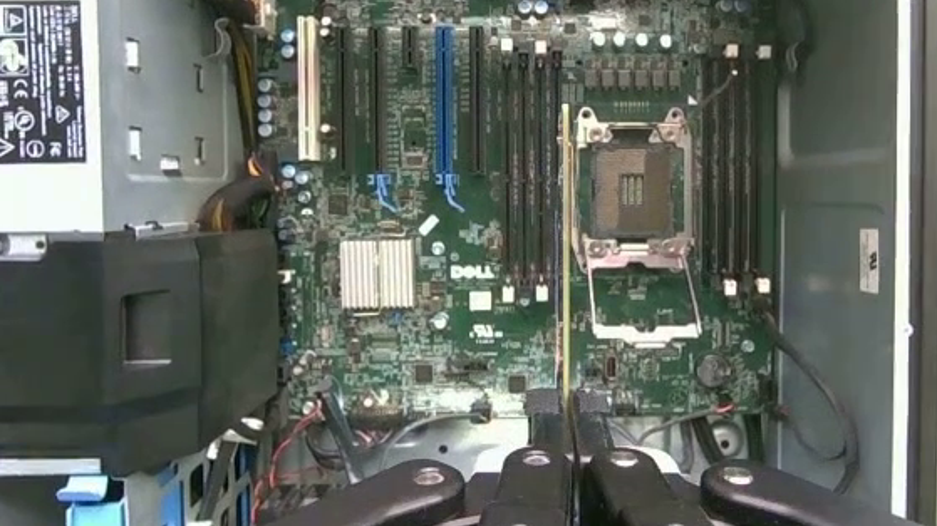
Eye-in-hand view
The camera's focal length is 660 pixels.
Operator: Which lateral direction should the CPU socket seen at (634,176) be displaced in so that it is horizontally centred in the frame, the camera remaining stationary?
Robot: left
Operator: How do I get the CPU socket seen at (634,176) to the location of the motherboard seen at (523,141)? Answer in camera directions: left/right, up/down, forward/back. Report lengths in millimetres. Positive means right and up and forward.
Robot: [-69, 22, -3]
